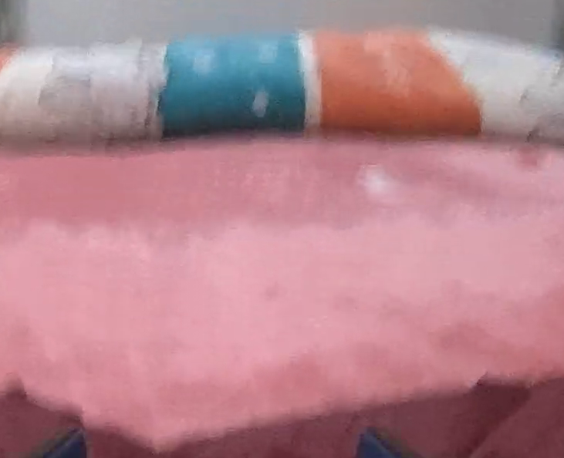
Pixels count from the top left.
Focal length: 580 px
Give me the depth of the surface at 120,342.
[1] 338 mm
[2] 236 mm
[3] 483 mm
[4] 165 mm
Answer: 1
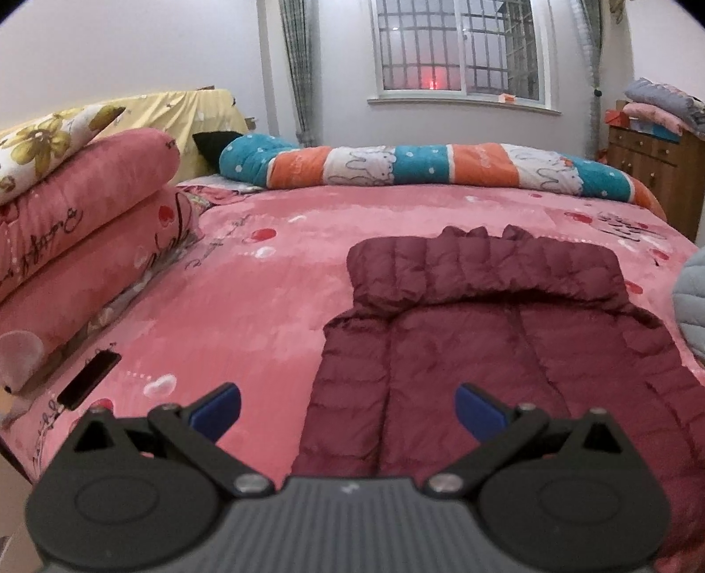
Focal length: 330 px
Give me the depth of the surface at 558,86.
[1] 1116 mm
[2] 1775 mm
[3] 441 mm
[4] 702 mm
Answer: 2
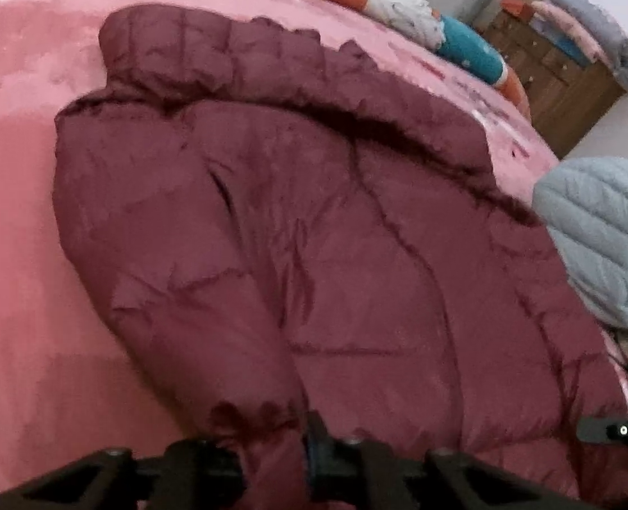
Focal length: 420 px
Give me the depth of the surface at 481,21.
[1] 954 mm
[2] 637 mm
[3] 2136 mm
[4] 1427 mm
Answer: 3
